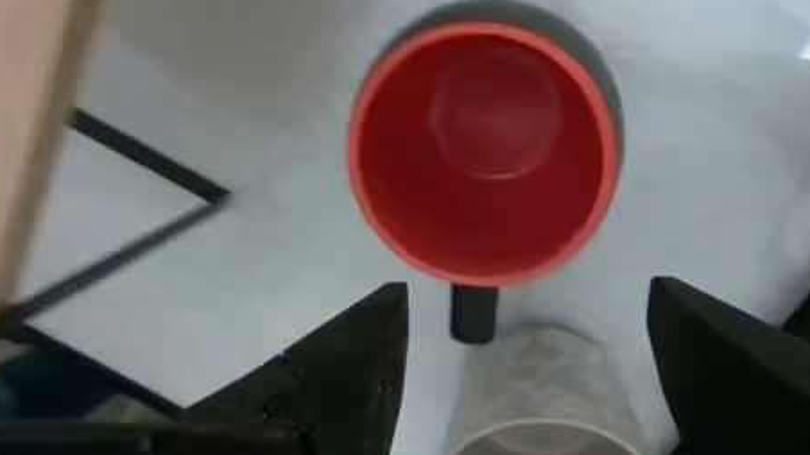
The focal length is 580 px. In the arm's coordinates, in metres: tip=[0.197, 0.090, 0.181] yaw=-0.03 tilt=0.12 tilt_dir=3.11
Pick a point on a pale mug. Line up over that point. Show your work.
Pale mug: at (545, 443)
Where the gripper would land: (535, 112)
Gap right in the picture ≈ 0.013 m
Gap up in the picture ≈ -0.174 m
Picture right, in the arm's axes = (cos(yaw), sin(yaw)) = (cos(-0.03), sin(-0.03)) = (1.000, -0.030)
Picture up, in the arm's axes = (-sin(yaw), cos(yaw)) = (0.030, 1.000)
Move = gap right × picture right + gap up × picture up = 0.013 × (1.000, -0.030) + (-0.174) × (0.030, 1.000) = (0.008, -0.174) m
Goal = tip + move = (0.197, 0.090) + (0.008, -0.174) = (0.205, -0.084) m
Length of the move = √(0.008² + (-0.174)²) = 0.174 m
Lined up before moving (within 0.02 m)? 0.174 ≥ 0.02, so no
